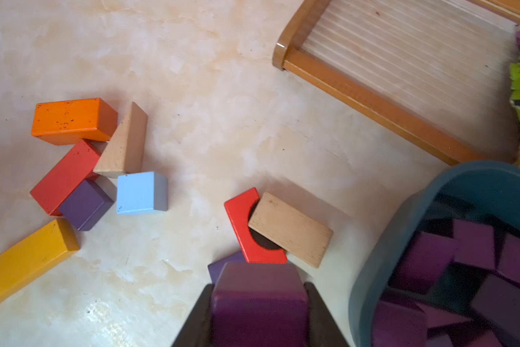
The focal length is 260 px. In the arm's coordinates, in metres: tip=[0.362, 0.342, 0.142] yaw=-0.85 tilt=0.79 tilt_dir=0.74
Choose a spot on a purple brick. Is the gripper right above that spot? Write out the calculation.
Purple brick: pixel (259, 327)
Going straight down, the gripper lands at: (257, 298)
Offset right in the image ≈ 0.001 m
Offset up in the image ≈ -0.005 m
Image right, in the arm's axes = (cos(yaw), sin(yaw)) = (cos(-0.85), sin(-0.85)) = (0.660, -0.751)
Image up, in the arm's axes = (-sin(yaw), cos(yaw)) = (0.751, 0.660)
Move = offset right · image right + offset up · image up = 0.001 · (0.660, -0.751) + (-0.005) · (0.751, 0.660) = (-0.003, -0.004) m
New position = tip + move = (0.362, 0.342) + (-0.003, -0.004) = (0.359, 0.338) m
Length of the move = √((-0.003)² + (-0.004)²) = 0.005 m
Lined up (within 0.02 m)? 0.005 < 0.02, so yes
